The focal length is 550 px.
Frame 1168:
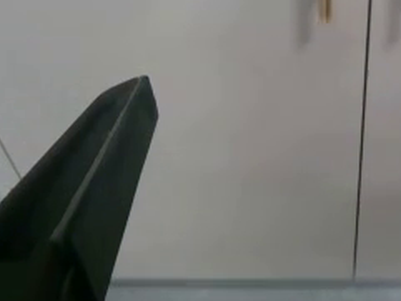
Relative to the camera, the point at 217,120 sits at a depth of 0.571 metres.
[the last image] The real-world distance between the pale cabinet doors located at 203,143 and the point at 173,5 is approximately 0.172 metres.
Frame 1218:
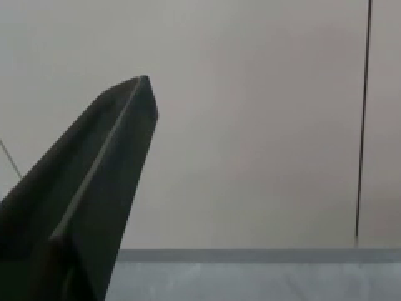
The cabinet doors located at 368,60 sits 0.490 metres from the camera.
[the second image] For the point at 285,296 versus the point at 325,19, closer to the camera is the point at 325,19.
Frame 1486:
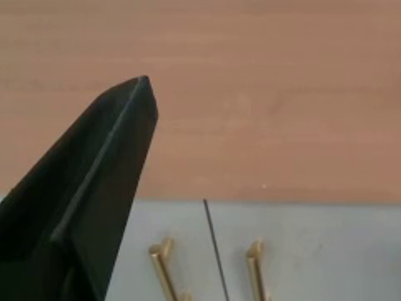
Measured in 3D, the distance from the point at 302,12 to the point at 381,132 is 0.197 metres.
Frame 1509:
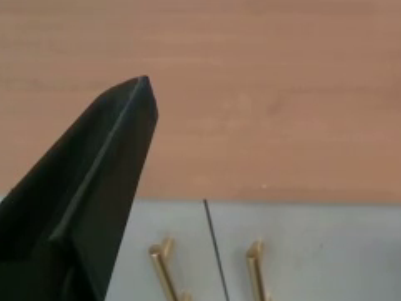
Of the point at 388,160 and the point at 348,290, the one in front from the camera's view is the point at 388,160.
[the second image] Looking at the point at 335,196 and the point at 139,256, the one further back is the point at 139,256.
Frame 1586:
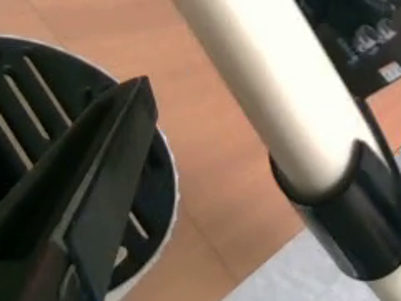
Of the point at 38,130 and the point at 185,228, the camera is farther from the point at 185,228.
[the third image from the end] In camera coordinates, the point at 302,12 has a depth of 0.553 metres.
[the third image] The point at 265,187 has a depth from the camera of 0.390 metres.
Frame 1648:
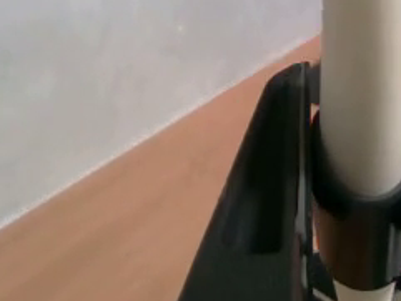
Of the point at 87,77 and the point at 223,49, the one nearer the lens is the point at 87,77.
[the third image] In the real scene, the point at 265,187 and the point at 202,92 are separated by 0.124 metres, point to point.
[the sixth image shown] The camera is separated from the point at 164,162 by 0.699 metres.
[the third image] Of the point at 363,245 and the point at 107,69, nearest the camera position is the point at 363,245.
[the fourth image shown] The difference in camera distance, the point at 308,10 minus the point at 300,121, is 0.122 metres.
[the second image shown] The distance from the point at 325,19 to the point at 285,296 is 0.495 metres.
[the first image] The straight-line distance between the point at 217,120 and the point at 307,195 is 0.158 metres.
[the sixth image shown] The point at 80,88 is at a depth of 0.674 metres.
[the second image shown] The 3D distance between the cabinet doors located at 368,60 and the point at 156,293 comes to 0.531 metres.
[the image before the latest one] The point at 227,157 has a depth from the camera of 0.604 metres.
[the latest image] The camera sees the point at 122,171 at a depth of 0.695 metres.
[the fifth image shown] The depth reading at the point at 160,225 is 0.265 metres.
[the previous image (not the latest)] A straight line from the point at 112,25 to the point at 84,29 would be 0.038 metres long.
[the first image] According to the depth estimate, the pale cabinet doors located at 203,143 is 0.600 metres from the camera.
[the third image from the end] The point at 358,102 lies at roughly 0.438 metres from the camera.
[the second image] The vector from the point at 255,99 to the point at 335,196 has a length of 0.183 metres.
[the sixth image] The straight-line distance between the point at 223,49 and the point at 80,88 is 0.235 metres.
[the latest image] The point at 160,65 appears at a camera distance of 0.743 metres.
